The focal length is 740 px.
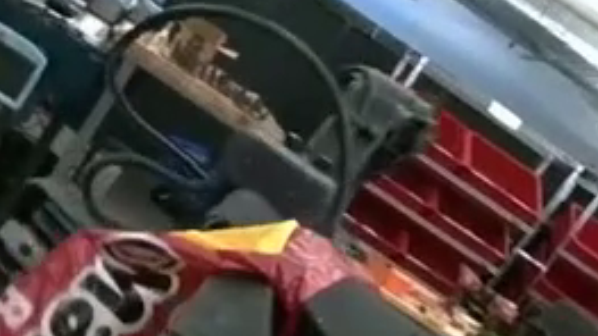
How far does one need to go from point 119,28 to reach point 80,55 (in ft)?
0.887

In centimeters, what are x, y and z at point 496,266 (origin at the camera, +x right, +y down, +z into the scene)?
(113.0, 57.5, 455.0)

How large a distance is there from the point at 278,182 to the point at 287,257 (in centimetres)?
28.9

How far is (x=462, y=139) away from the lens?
15.052 ft

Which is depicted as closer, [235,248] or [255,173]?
[235,248]

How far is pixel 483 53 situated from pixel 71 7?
2.856 metres

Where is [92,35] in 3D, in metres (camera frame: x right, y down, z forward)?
(-0.764, -0.489, 2.617)

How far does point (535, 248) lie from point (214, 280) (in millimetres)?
4853

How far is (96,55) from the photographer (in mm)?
2591

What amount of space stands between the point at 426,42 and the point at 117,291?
471.6 cm

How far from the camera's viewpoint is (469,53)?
4.718 m

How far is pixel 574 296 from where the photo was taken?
4.691m

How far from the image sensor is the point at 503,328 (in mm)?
3348

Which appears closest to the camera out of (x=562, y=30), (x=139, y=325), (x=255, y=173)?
(x=139, y=325)

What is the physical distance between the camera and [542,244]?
4.718 meters

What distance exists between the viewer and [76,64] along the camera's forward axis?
8.507 feet

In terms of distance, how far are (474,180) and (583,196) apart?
2.470 feet

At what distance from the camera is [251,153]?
0.391 metres

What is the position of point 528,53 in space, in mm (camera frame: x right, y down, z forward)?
(1386, -713, 4765)

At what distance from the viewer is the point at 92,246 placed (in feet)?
0.322

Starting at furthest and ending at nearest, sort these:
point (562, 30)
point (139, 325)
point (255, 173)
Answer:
1. point (562, 30)
2. point (255, 173)
3. point (139, 325)

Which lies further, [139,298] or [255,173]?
[255,173]
